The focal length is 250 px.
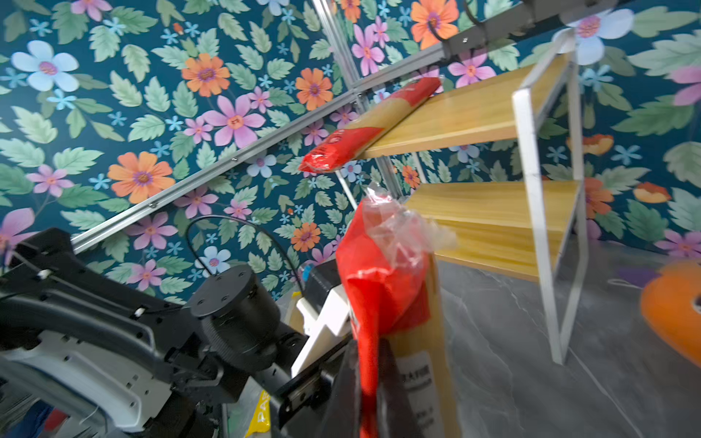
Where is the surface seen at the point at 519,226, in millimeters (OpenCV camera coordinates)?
(220, 20, 353)

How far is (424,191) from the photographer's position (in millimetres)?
551

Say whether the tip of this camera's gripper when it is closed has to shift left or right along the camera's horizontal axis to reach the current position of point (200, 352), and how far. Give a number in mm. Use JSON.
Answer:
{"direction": "left", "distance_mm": 176}

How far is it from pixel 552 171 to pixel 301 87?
690 millimetres

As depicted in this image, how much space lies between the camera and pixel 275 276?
0.813 m

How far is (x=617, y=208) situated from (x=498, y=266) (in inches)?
12.15

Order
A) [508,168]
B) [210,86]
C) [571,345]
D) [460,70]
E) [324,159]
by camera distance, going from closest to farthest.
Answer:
[324,159], [571,345], [460,70], [508,168], [210,86]

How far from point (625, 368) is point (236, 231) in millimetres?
839

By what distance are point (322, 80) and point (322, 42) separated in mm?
103

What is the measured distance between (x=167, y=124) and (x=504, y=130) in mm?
734

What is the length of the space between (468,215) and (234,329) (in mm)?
368

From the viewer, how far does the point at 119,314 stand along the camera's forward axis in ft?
0.831

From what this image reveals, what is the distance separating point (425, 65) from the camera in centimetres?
55.6

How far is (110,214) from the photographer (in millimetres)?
573

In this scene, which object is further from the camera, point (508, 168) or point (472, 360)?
point (508, 168)

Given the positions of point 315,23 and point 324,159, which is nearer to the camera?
point 324,159

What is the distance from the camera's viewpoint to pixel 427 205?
1.647ft

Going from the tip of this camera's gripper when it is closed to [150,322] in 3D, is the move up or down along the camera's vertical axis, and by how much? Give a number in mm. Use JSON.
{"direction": "down", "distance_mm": 60}

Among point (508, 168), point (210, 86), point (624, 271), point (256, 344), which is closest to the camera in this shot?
point (256, 344)

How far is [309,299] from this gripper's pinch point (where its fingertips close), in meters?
0.108

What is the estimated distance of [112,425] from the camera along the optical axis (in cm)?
35.6

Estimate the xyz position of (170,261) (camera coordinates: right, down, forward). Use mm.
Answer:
(-523, 127, 653)

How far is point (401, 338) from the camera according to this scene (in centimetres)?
8.6

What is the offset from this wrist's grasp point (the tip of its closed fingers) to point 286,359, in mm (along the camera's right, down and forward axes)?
(-72, 77, 130)

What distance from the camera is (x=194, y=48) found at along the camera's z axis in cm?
60.5

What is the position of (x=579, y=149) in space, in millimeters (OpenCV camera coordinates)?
(310, -85, 358)
